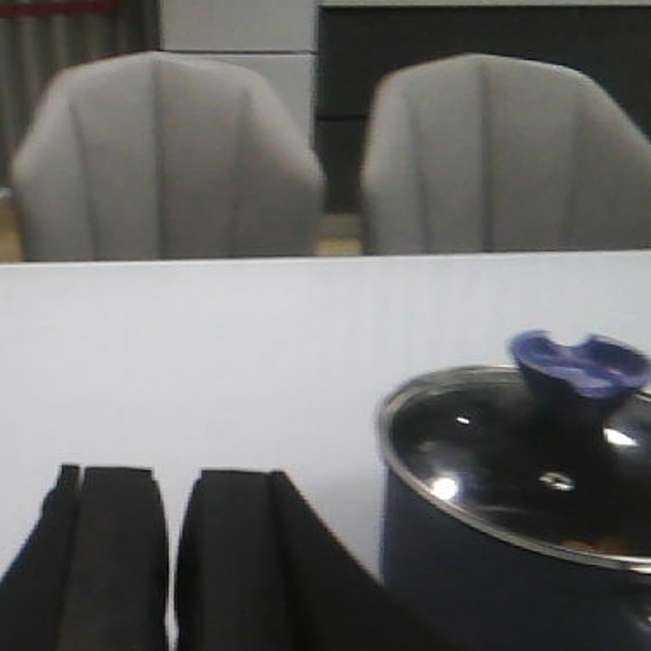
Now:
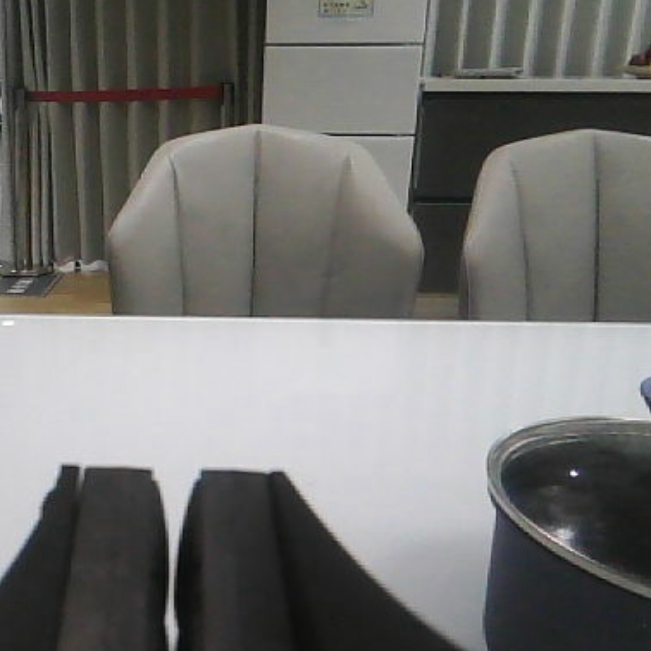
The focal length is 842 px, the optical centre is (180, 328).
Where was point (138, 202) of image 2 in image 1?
[39, 137]
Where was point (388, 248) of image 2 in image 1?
[291, 181]
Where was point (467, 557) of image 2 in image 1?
[364, 494]
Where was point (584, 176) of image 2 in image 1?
[473, 102]
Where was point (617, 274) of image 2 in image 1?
[503, 197]
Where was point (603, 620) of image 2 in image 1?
[477, 560]
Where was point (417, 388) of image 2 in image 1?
[319, 328]
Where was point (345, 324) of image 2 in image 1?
[251, 264]
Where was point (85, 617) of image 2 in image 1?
on the gripper
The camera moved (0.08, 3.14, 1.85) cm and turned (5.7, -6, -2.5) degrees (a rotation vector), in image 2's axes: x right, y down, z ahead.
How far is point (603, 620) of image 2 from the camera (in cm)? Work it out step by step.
In image 1: (477, 560)
Lens distortion: small
Corrected for the turn = (477, 560) rotated by (-5.7, 6, 2.5) degrees = (580, 682)
Shift in y = 682 - 620 = 62 px
Pixels from centre = 682 - 328 = 354 px
Depth = (focal length * move down - pixels from centre * move ahead) / shift = (842 * 3.14 - 354 * 1.85) / 62 = (2643.88 - 654.9) / 62 = 1988.98 / 62 = 32.1 cm
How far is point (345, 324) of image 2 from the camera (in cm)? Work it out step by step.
In image 1: (251, 264)
Lens distortion: small
Corrected for the turn = (251, 264) rotated by (-5.7, 6, 2.5) degrees = (342, 353)
Shift in y = 353 - 324 = 29 px
Pixels from centre = 353 - 328 = 25 px
Depth = (focal length * move down - pixels from centre * move ahead) / shift = (842 * 3.14 - 25 * 1.85) / 29 = (2643.88 - 46.25) / 29 = 2597.63 / 29 = 89.6 cm
